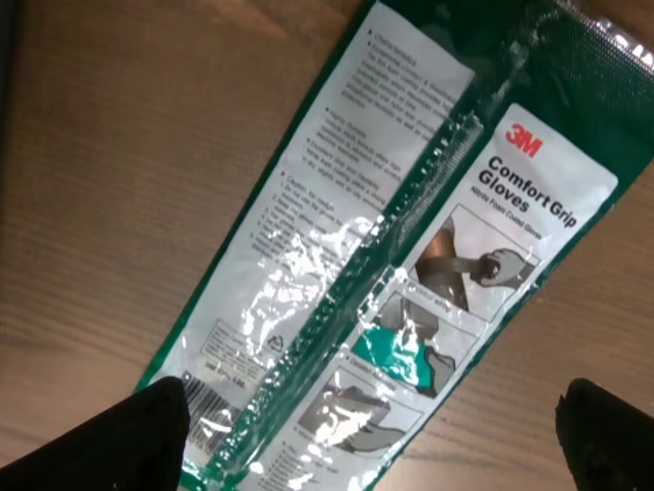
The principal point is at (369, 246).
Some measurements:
Prompt: Please provide the camera-relative position of the barcode as an (x, y, z) triple in mm, using the convention x right, y up, z backward.
Response: (-85, -90, -240)

Prompt: Relative to the point where the closed fingertips meet, find the position of the package along the camera axes x right, y up, z backward. Give the answer in mm.
Response: (54, 92, -94)

